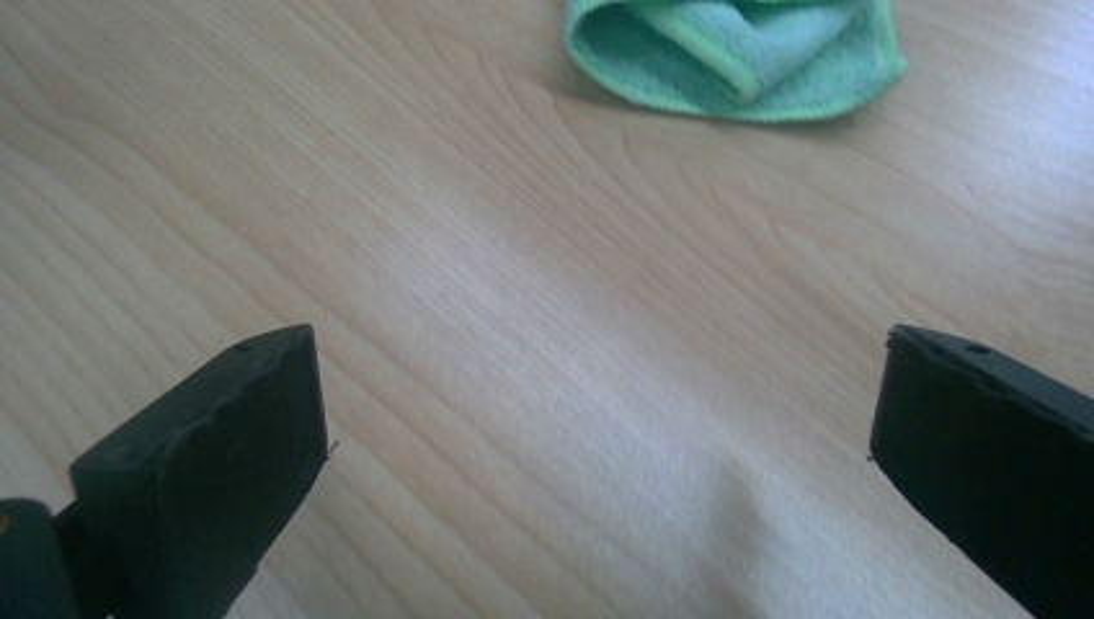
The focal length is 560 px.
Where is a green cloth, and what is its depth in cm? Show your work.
Location: (762, 60)
Opposite edges: (574, 60), (904, 60)
Span in pixels = 904 - 574 = 330 px
Real span ≈ 10.6 cm
Distance = focal length * real span / span in pixels = 560 * 10.6 / 330 = 18.0 cm
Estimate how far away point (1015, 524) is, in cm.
6.5
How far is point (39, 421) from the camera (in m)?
0.147
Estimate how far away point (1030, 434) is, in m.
0.062
